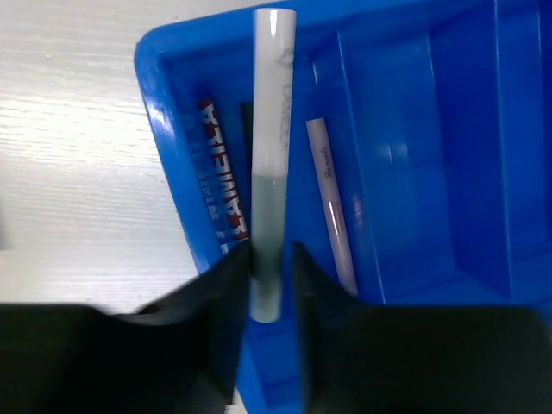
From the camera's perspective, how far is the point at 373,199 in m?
0.242

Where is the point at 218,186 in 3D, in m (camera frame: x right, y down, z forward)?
(-0.040, -0.011, 0.209)

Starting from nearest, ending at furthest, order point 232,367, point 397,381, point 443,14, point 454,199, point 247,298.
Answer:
1. point 397,381
2. point 232,367
3. point 247,298
4. point 443,14
5. point 454,199

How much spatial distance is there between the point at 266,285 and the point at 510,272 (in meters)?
0.177

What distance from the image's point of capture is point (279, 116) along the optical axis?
116 millimetres

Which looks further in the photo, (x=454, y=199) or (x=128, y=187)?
(x=454, y=199)

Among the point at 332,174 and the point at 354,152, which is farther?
the point at 332,174

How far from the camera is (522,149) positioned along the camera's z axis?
247 millimetres

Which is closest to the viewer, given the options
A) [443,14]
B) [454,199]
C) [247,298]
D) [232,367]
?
[232,367]

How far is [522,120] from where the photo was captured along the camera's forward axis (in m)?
0.241

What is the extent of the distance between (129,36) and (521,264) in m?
0.312

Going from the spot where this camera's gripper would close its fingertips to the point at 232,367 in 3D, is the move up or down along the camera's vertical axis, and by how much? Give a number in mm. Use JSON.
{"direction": "down", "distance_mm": 34}

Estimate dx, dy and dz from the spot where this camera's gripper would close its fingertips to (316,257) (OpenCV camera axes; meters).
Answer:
(0.029, 0.019, 0.093)

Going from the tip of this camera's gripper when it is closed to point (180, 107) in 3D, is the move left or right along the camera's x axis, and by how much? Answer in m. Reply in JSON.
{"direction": "left", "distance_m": 0.041}

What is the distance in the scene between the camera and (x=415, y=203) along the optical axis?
248mm

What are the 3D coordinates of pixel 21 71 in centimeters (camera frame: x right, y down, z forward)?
(-15.3, -7.8, 19.5)

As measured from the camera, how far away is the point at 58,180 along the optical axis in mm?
212

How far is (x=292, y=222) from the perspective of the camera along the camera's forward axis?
234mm

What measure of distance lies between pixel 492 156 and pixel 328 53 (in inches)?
4.62

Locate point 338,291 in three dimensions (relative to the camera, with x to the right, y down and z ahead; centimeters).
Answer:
(1.5, 2.3, 9.1)

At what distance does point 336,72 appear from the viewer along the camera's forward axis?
0.613ft

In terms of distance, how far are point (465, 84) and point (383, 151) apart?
6.3cm

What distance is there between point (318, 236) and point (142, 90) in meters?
0.149

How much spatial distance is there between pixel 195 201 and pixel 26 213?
0.141m

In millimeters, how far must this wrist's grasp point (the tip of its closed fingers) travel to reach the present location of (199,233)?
33

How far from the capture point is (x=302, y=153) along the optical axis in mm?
226
